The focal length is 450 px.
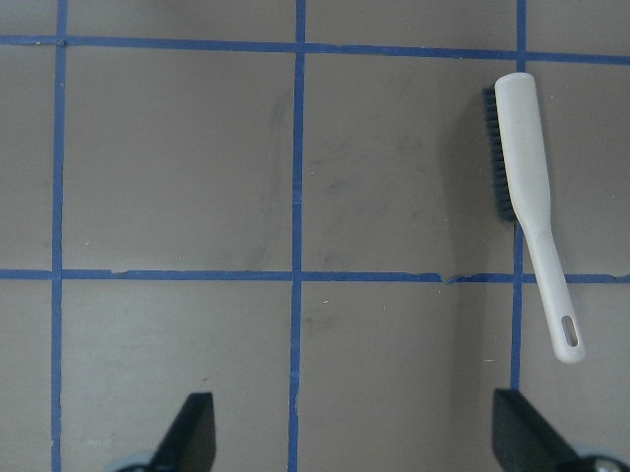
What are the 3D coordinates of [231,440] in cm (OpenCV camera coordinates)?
(-9.4, 21.8, 47.8)

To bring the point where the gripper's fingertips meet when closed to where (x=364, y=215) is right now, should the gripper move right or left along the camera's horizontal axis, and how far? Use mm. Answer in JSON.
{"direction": "right", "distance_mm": 36}

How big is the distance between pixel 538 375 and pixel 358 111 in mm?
345

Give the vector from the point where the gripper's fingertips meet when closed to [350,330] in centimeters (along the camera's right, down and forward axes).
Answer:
(2.1, 4.4, 32.3)

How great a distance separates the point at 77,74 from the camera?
0.460m

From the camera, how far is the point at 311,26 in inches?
18.56

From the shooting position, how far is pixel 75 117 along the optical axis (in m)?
0.461

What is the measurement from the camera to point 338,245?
47.9 centimetres

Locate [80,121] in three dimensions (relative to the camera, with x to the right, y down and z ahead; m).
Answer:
(-0.244, -0.114, 0.462)

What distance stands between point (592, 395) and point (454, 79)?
0.378 meters

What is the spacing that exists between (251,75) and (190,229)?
172 mm

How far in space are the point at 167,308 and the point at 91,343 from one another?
8.6cm

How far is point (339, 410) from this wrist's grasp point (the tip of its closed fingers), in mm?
349

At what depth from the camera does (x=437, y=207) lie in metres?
0.484

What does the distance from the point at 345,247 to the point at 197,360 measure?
0.194 metres

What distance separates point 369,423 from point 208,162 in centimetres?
32.4

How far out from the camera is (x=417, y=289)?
0.485 meters

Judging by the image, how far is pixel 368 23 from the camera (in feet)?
1.556

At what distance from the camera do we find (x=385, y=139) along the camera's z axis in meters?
0.479

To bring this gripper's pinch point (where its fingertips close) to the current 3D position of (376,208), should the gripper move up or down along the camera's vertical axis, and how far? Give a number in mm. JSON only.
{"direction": "up", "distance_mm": 86}

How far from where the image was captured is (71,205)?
1.521 feet

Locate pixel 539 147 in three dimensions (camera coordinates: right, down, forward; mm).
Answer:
(210, -82, 435)
